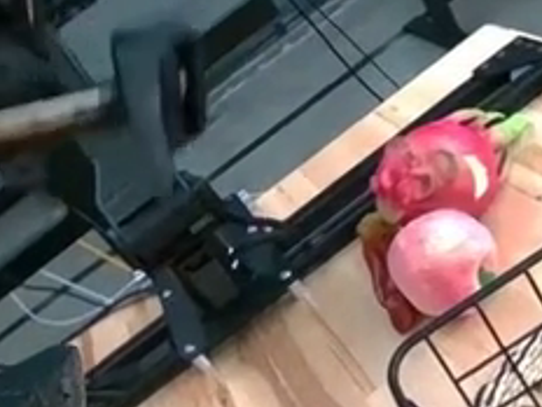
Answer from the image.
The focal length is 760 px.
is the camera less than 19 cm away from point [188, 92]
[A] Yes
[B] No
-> B
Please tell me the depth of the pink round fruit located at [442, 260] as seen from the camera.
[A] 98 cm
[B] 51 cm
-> B
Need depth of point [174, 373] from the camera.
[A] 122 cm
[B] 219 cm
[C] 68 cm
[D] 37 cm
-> C
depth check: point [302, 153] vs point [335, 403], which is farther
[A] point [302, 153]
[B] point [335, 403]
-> A
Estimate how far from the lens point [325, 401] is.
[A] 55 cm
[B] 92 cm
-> A
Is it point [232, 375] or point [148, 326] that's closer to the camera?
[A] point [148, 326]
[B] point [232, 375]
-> B
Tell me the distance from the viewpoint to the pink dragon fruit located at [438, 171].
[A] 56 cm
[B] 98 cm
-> A
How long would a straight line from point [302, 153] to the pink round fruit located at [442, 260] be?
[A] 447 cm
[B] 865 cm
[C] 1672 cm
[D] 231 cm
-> D
